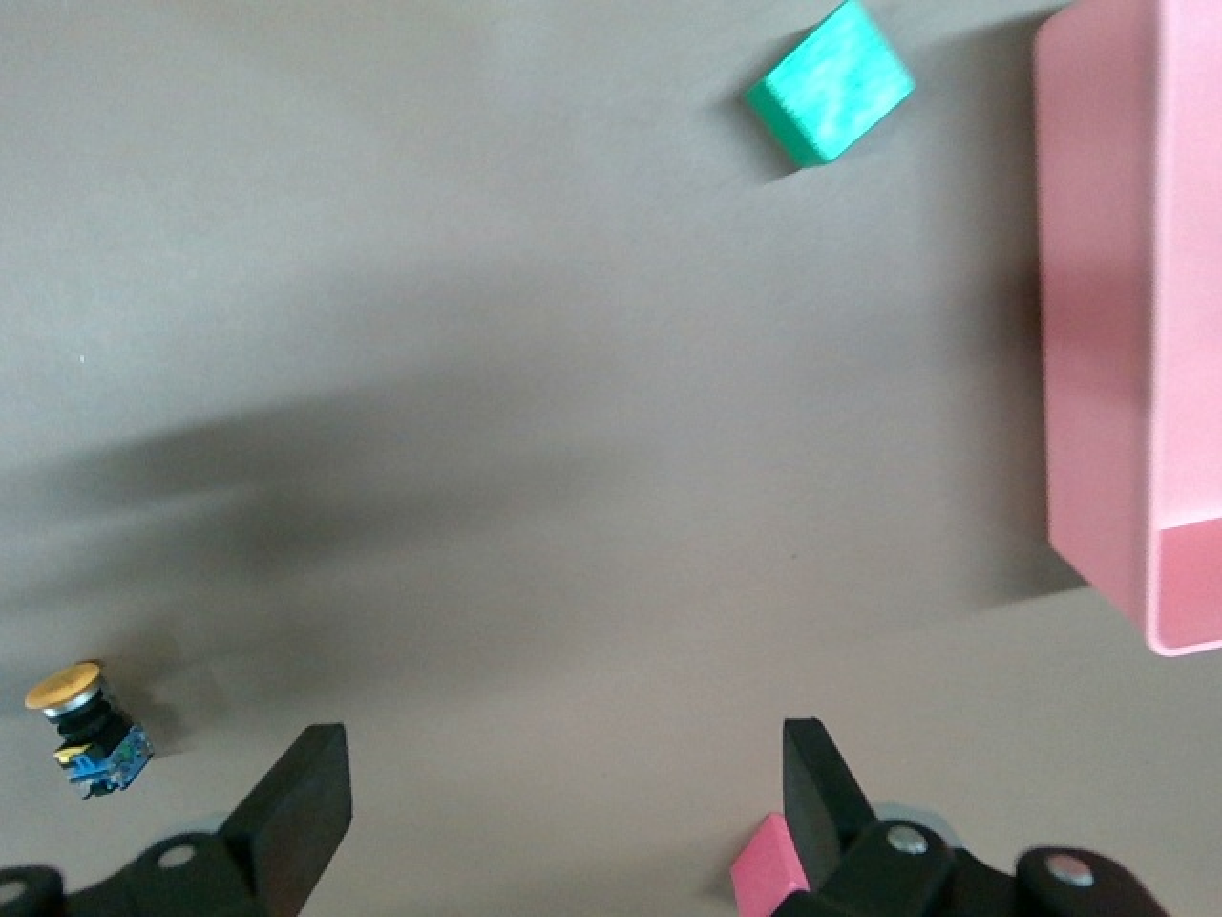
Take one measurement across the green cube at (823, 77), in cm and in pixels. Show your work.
Actual size ≈ 4.7 cm
Edges: (797, 48), (868, 128)
Size in pixels = √((868 - 797)² + (128 - 48)²) = 107 px
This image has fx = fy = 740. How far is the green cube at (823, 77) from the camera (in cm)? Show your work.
Distance = focal length × actual size / size in pixels = 740 × 4.7 / 107 = 32.5 cm
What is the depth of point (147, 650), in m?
0.461
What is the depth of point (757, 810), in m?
0.522
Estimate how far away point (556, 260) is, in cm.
39.3
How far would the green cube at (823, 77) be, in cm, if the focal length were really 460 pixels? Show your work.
Distance = focal length × actual size / size in pixels = 460 × 4.7 / 107 = 20.2 cm
